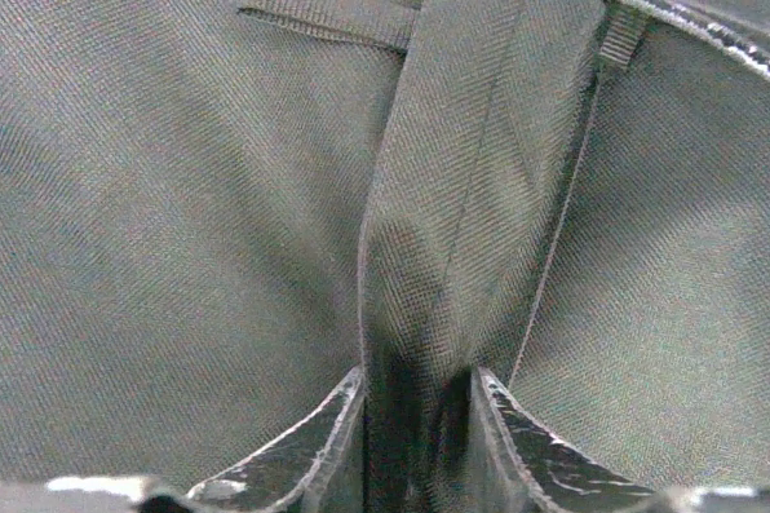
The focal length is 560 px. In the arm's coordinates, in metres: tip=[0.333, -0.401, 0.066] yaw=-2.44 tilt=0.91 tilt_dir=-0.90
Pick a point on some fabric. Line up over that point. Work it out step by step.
Fabric: pixel (221, 197)
Where the gripper would land: (422, 381)
Error right in the image ≈ -0.054 m
Error up in the image ≈ 0.049 m
Image right, in the arm's axes = (cos(yaw), sin(yaw)) = (cos(-2.44), sin(-2.44)) = (-0.764, -0.645)
Image up, in the arm's axes = (-sin(yaw), cos(yaw)) = (0.645, -0.764)
Move = error right × image right + error up × image up = -0.054 × (-0.764, -0.645) + 0.049 × (0.645, -0.764) = (0.073, -0.003) m
New position = tip + move = (0.333, -0.401) + (0.073, -0.003) = (0.406, -0.404) m
Distance to move = √(0.073² + (-0.003)²) = 0.073 m
Lined up before moving (within 0.02 m)? 0.073 ≥ 0.02, so no
